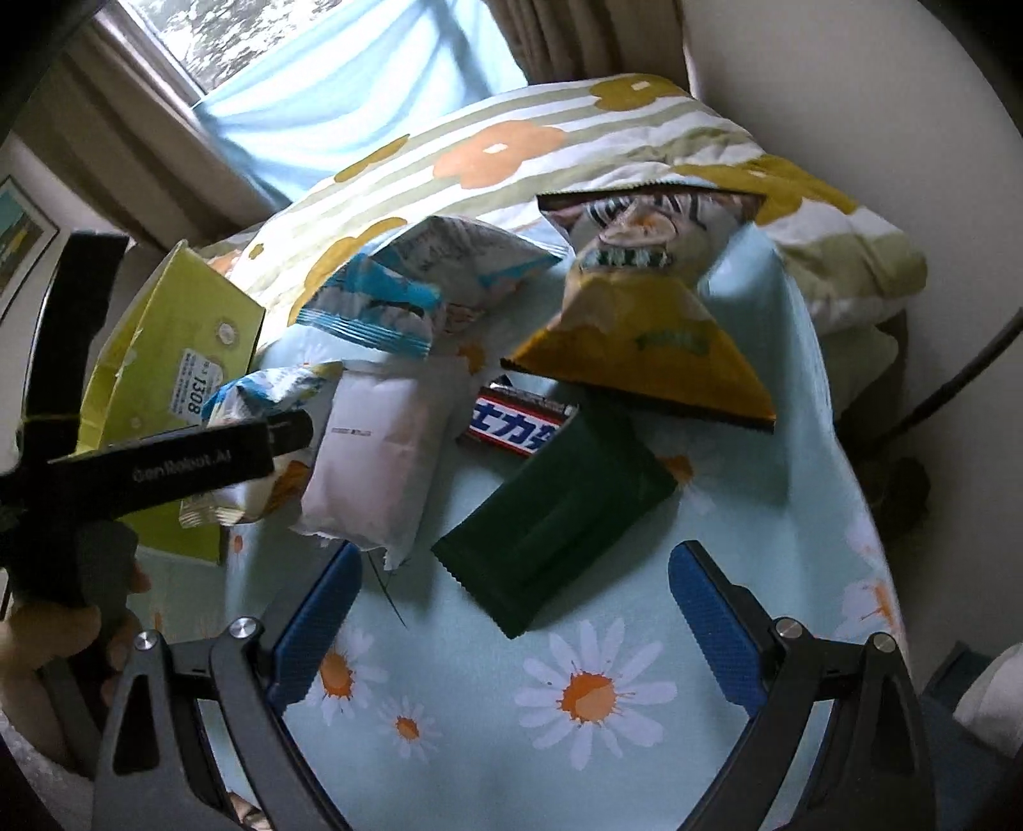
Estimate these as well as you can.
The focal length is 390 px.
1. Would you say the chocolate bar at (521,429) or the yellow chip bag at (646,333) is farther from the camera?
the chocolate bar
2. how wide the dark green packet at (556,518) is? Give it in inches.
Around 1.9 inches across.
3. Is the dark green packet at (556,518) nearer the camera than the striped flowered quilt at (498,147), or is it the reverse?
Closer: the dark green packet
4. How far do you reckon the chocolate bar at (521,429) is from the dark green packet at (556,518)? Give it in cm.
That's roughly 4.3 centimetres.
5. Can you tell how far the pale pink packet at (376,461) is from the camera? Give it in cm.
Roughly 17.2 centimetres.
